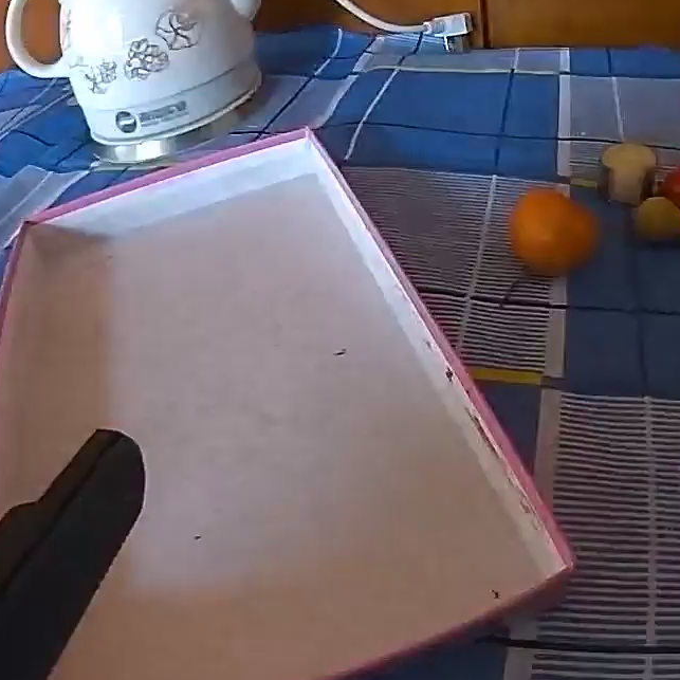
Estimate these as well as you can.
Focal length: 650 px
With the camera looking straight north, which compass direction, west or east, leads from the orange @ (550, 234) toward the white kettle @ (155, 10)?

West.

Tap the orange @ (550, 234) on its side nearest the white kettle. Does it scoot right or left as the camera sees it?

Right.

